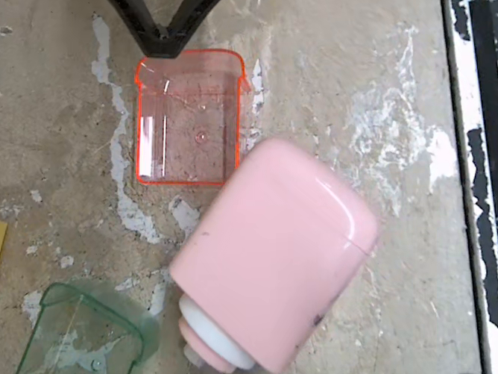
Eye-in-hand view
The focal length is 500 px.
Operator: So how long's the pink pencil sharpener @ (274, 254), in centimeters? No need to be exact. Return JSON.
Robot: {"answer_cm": 8}
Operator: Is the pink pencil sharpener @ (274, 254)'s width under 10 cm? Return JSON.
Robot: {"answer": true}
